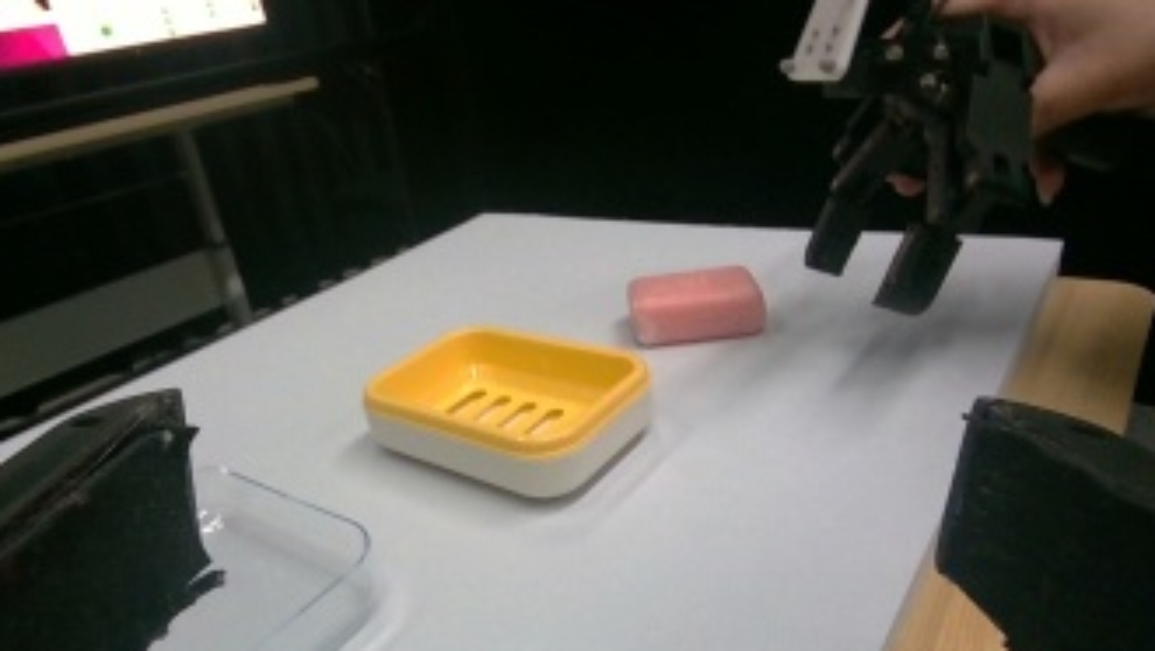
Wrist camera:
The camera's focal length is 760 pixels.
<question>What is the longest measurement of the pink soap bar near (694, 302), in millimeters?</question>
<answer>approx. 78 mm</answer>
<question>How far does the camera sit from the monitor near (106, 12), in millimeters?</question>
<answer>approx. 1662 mm</answer>
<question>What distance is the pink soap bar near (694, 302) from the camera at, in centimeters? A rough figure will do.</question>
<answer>approx. 44 cm</answer>
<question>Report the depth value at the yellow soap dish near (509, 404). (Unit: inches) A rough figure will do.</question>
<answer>approx. 16 in</answer>
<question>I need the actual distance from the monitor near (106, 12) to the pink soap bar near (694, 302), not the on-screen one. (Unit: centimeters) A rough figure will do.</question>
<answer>approx. 175 cm</answer>
